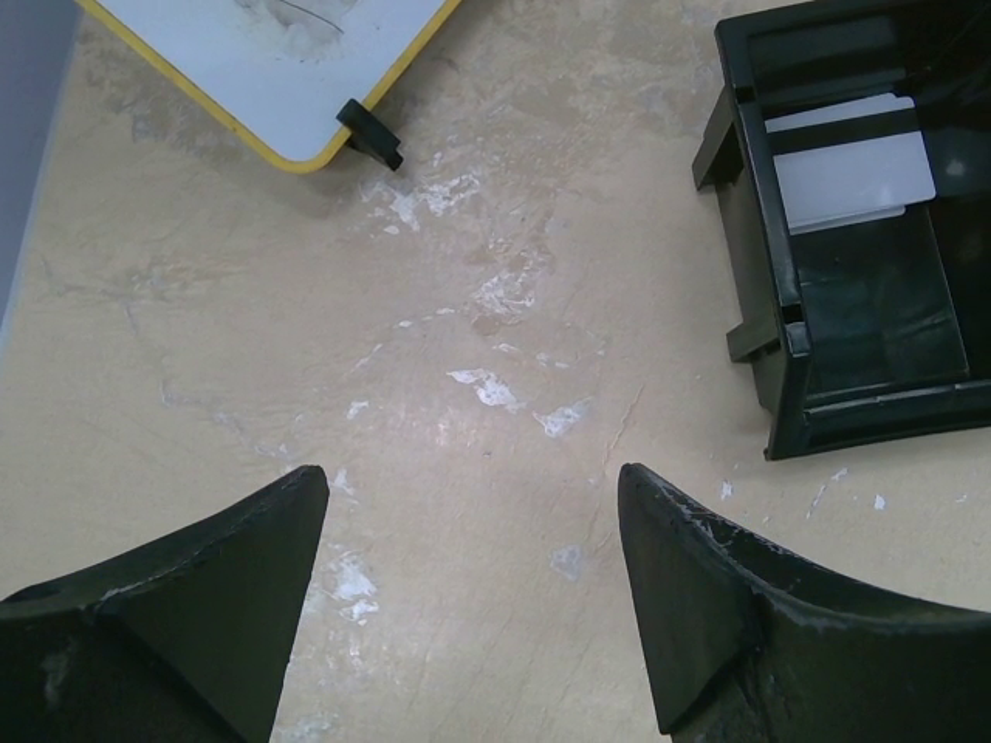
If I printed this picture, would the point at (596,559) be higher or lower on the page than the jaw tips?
lower
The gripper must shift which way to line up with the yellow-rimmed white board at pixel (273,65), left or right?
left
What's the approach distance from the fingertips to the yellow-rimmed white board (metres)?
0.224 m
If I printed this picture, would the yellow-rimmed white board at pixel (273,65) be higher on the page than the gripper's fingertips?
yes
